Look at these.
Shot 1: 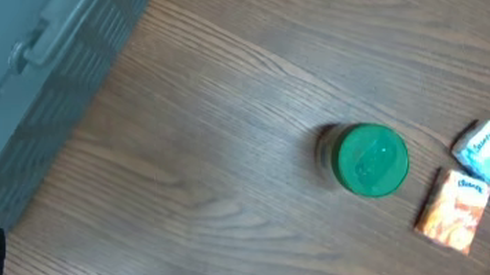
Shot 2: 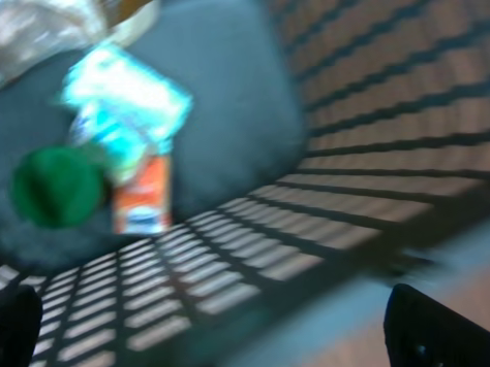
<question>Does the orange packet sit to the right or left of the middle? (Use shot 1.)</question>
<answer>Right</answer>
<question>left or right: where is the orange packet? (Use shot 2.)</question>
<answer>Left</answer>
